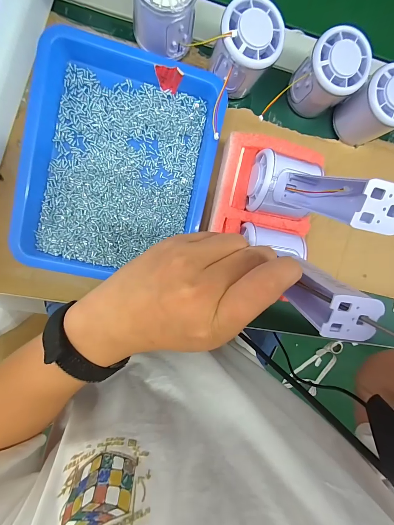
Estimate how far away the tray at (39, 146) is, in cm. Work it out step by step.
Edges: (135, 48), (93, 278)
Actual span ≈ 23.0 cm
Apparent span = √((135 − 93)² + (278 − 48)²) = 234 px
Focal length ≈ 250 px
Distance from the camera = focal length × actual span / apparent span = 250 × 23.0 / 234 = 24.6 cm
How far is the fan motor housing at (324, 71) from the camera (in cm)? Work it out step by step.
Edges: (361, 32), (301, 117)
Actual span ≈ 10.4 cm
Apparent span = √((361 − 301)² + (117 − 32)²) = 104 px
Distance from the camera = focal length × actual span / apparent span = 250 × 10.4 / 104 = 25.0 cm
